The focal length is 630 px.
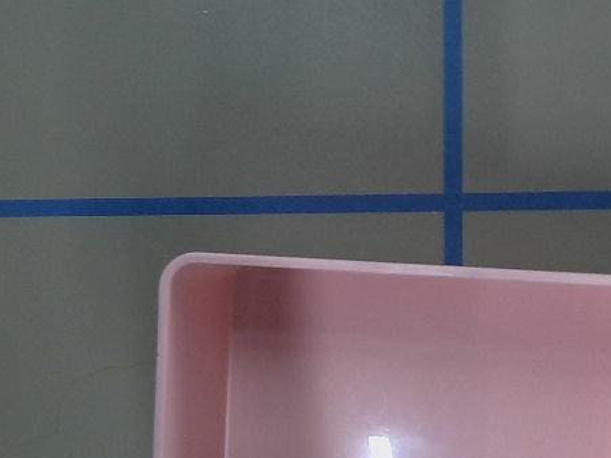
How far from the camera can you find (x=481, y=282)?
1.135ft

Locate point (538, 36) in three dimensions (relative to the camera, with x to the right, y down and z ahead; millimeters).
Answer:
(127, -105, 344)

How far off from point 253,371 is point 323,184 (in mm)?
114

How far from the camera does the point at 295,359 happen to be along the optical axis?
1.165ft

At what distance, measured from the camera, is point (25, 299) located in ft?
1.219

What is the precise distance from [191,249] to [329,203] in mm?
84

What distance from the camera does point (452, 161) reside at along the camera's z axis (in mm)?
349

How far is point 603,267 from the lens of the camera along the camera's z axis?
1.128ft

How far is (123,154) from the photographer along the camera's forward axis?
1.195 ft

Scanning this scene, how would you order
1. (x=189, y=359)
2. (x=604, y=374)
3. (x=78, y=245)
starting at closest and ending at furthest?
1. (x=189, y=359)
2. (x=604, y=374)
3. (x=78, y=245)

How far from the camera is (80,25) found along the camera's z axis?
365 mm

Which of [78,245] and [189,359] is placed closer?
[189,359]

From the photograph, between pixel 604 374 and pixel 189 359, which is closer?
pixel 189 359

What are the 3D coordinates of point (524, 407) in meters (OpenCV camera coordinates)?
(0.120, 0.098, 0.345)

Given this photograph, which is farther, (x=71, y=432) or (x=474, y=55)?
(x=71, y=432)

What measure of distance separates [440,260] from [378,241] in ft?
0.117

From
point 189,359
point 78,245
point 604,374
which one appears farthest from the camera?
point 78,245

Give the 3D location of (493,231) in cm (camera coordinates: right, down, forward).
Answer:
(10.4, 0.2, 34.8)

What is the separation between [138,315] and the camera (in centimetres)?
36.6

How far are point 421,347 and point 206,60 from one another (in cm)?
20.2

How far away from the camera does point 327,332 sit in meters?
0.354

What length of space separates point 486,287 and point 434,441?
91 millimetres

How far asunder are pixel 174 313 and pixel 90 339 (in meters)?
0.130
